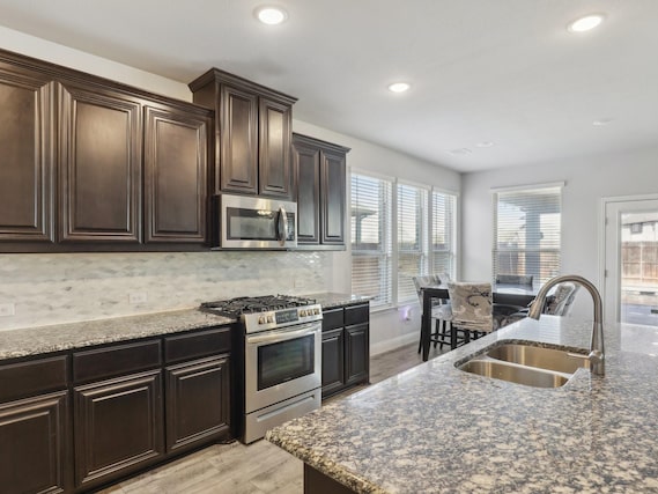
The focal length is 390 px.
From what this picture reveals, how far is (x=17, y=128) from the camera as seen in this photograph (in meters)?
2.05

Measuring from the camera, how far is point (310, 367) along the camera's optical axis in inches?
125

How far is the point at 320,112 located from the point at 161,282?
2.18m

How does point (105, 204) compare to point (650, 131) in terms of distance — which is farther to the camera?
point (650, 131)

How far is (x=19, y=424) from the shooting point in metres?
1.86

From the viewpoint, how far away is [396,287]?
5.31 metres

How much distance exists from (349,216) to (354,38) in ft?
7.75

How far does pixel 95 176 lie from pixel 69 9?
2.95 feet

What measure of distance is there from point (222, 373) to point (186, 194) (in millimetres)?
1262

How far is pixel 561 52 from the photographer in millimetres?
2663

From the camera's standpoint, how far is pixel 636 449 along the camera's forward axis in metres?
0.96

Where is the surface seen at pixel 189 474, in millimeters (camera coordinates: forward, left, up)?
(2368, 851, -1384)

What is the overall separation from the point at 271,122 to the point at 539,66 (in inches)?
79.3

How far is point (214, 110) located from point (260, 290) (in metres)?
1.63

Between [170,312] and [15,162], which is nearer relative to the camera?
[15,162]

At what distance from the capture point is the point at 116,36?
240 cm

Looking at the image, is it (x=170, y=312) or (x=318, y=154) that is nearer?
(x=170, y=312)

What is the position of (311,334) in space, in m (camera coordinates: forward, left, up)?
(3.16, 0.14, -0.70)

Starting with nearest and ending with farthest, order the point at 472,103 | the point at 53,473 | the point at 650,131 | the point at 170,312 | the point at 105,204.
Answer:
1. the point at 53,473
2. the point at 105,204
3. the point at 170,312
4. the point at 472,103
5. the point at 650,131

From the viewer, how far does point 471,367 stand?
175 centimetres

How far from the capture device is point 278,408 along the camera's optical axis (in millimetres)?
2923

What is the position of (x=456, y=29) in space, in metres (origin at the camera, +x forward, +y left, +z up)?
(2.38, -0.75, 1.29)

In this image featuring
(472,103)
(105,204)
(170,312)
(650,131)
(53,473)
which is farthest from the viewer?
(650,131)
